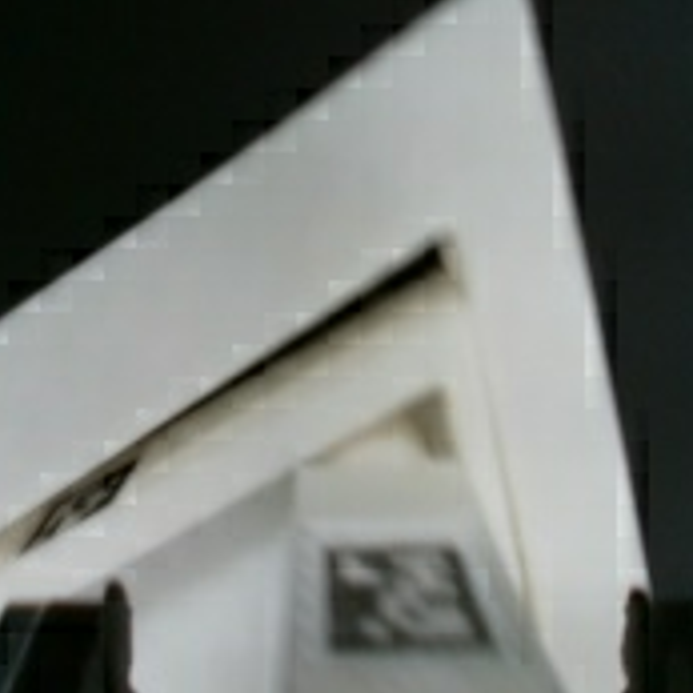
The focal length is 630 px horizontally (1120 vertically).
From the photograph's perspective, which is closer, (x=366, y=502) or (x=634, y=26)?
(x=366, y=502)

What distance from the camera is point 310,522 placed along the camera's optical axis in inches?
3.92

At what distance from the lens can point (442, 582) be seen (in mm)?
86

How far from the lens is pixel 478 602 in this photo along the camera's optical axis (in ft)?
0.27

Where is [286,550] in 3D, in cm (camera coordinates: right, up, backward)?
(-1.3, -2.5, -13.9)

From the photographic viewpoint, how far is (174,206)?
0.11 m

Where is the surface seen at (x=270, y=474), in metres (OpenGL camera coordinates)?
(-0.014, -0.013, -0.112)

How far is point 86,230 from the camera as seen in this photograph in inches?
5.32

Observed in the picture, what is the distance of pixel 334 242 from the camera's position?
108 millimetres

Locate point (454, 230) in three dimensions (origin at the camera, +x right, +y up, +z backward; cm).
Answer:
(1.9, 1.1, -10.9)

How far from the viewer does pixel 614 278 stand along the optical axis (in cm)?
13.8

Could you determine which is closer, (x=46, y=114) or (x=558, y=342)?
(x=558, y=342)

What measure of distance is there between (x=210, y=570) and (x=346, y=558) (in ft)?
0.19

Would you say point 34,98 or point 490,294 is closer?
point 490,294

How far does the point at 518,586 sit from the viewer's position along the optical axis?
0.12m

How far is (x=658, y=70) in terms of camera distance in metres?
0.13

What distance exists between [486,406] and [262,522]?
5.3 cm

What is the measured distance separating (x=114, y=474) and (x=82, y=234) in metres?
0.04

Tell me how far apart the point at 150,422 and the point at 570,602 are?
77 mm

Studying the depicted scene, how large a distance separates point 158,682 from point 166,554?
1.7 centimetres

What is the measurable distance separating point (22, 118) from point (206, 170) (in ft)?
0.13
